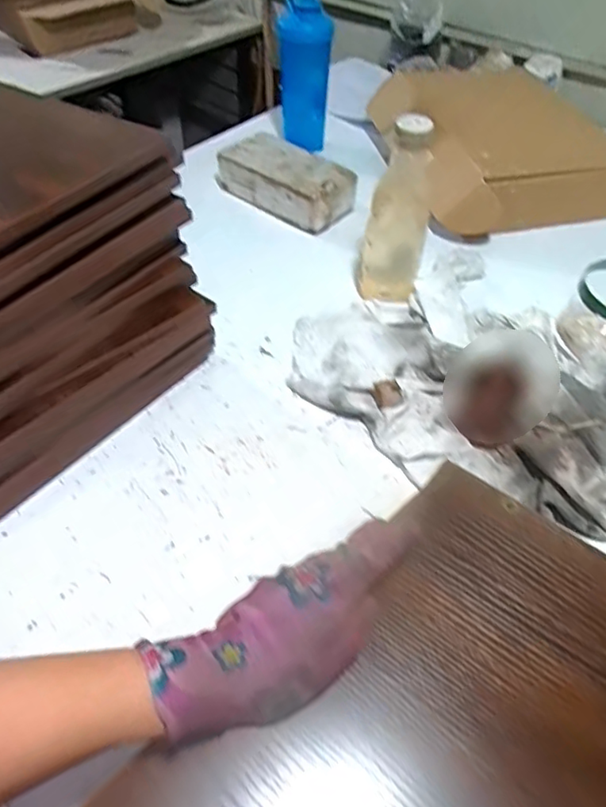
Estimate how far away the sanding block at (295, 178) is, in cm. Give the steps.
Endpoints: (220, 150), (350, 212)
Physical size ≈ 21.9 cm
Apparent size = √((350 - 220)² + (212 - 150)²) = 144 px
Focal length ≈ 580 px
Distance from the camera = focal length · physical size / apparent size = 580 · 21.9 / 144 = 88.2 cm
